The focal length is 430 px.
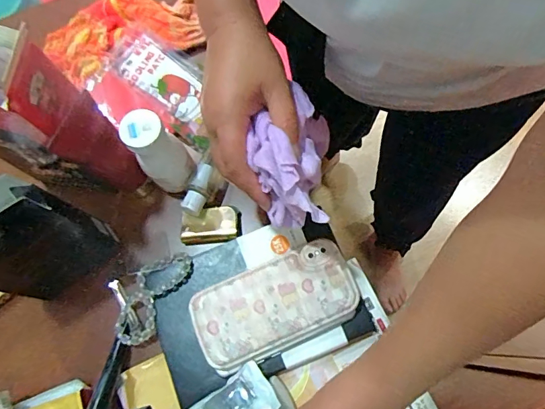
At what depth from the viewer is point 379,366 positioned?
0.982 feet

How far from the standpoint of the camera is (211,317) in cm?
41.9

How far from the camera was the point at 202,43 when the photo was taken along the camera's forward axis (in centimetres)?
56.4

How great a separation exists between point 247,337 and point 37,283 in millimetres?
221

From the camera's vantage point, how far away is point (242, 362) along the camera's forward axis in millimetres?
404

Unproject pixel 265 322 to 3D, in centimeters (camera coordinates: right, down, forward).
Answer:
(-0.6, 11.7, 41.0)

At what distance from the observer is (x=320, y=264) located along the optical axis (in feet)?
1.393

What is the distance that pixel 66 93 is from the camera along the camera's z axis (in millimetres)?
398

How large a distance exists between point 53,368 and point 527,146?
479 mm

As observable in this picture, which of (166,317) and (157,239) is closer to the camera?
(166,317)

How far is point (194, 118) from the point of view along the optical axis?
518 mm

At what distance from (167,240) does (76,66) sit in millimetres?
233

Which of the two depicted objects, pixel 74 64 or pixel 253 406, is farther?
pixel 74 64

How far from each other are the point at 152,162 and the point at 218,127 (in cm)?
12.3

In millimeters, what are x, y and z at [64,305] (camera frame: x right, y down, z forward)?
(-226, 113, 478)

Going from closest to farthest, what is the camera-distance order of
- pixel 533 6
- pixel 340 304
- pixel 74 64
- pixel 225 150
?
1. pixel 533 6
2. pixel 225 150
3. pixel 340 304
4. pixel 74 64

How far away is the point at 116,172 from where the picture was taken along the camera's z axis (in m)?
0.456

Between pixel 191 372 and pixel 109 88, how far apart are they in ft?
1.083

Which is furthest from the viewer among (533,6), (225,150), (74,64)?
(74,64)

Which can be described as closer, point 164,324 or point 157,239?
point 164,324

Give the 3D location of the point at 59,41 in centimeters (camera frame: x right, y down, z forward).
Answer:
(-25.9, -19.7, 55.9)

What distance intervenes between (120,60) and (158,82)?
0.160ft

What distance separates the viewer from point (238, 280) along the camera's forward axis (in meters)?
0.429
